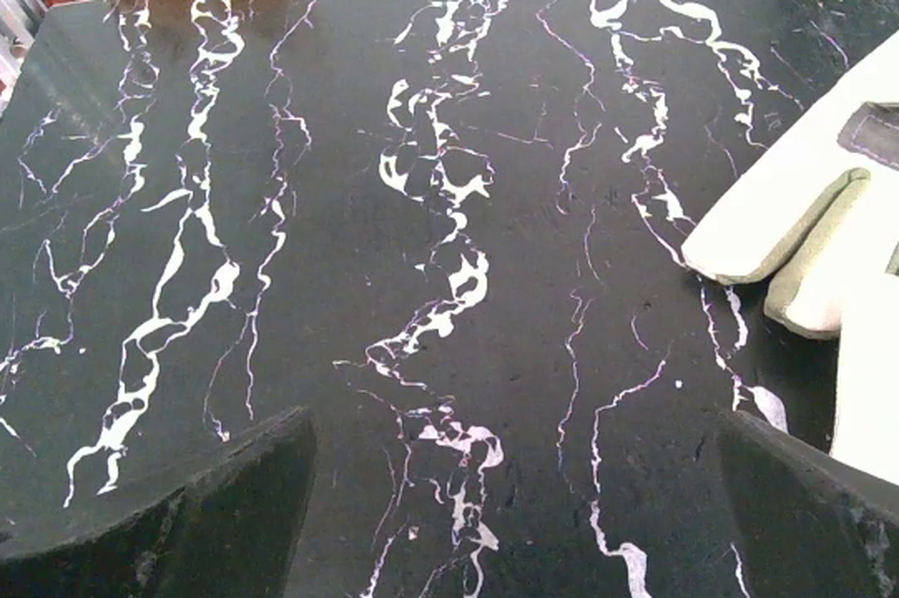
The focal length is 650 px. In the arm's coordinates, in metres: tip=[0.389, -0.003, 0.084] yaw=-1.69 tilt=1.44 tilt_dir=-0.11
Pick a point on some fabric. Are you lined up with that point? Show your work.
Fabric: pixel (884, 348)
Spot straight below the gripper: (534, 526)
Error right in the picture ~ 0.111 m
Error up in the picture ~ 0.045 m
Picture right, in the arm's axes = (cos(yaw), sin(yaw)) = (cos(-1.69), sin(-1.69)) = (-0.119, -0.993)
Picture up, in the arm's axes = (-sin(yaw), cos(yaw)) = (0.993, -0.119)
Move = error right * picture right + error up * picture up = 0.111 * (-0.119, -0.993) + 0.045 * (0.993, -0.119) = (0.031, -0.116) m
Target = tip + move = (0.389, -0.003) + (0.031, -0.116) = (0.420, -0.119) m
Distance to move = sqrt(0.031**2 + (-0.116)**2) = 0.120 m
Lined up (within 0.02 m)? 0.120 >= 0.02, so no
